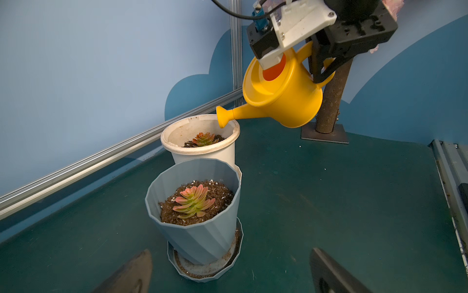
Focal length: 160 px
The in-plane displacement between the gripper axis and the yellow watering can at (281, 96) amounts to 0.071 meters to the right and 0.057 meters up.
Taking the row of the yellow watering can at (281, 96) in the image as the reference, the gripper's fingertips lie below it.
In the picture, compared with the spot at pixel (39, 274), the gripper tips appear higher.
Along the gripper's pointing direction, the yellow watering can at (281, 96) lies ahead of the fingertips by 0.178 meters.
